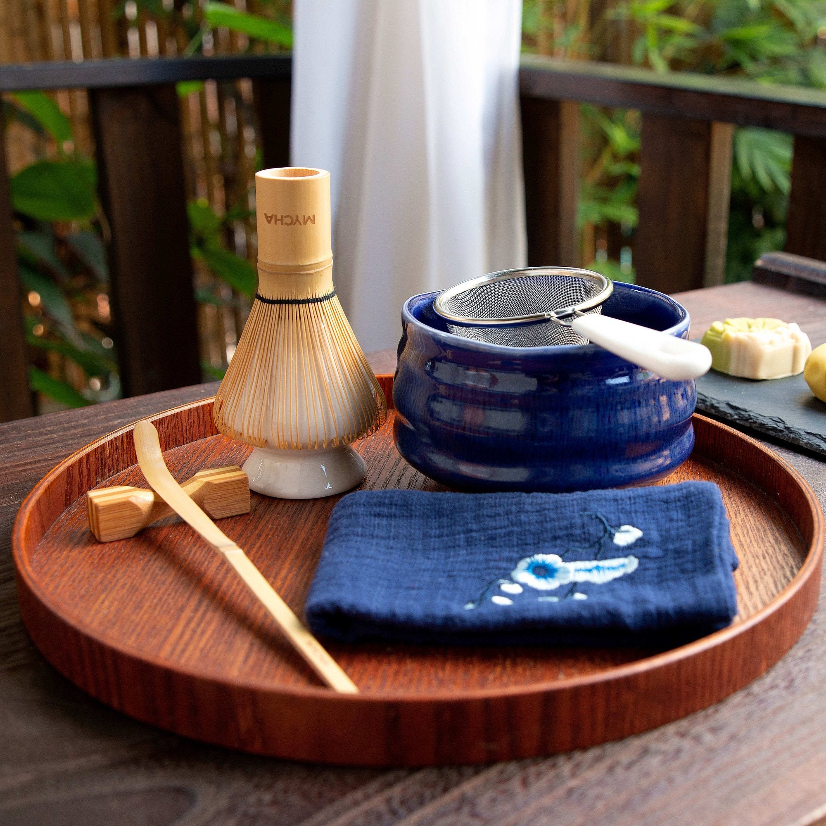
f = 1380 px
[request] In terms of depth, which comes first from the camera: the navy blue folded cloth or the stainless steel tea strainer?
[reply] The navy blue folded cloth
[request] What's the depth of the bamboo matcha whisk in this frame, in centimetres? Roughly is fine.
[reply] About 56 centimeters
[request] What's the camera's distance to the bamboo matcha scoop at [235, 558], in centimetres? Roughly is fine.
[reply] About 50 centimeters
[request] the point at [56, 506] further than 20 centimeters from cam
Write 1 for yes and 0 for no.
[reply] 1
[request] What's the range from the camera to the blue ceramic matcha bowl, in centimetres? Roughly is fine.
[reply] About 52 centimeters
